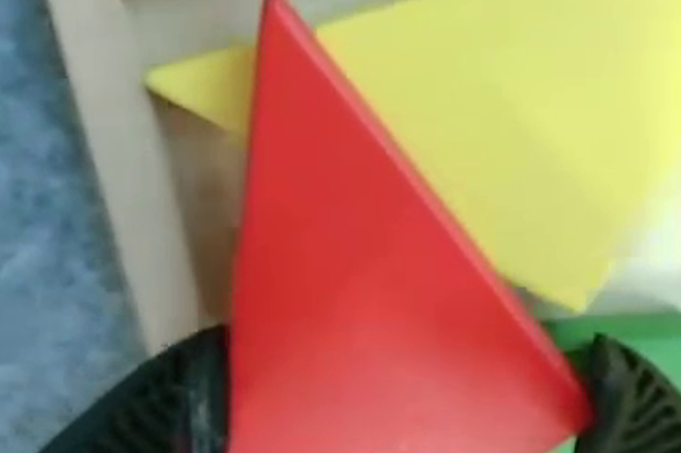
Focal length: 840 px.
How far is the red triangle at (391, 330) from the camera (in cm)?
10.7
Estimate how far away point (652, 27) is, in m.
0.103
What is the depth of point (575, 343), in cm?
12.2
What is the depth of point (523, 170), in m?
0.109
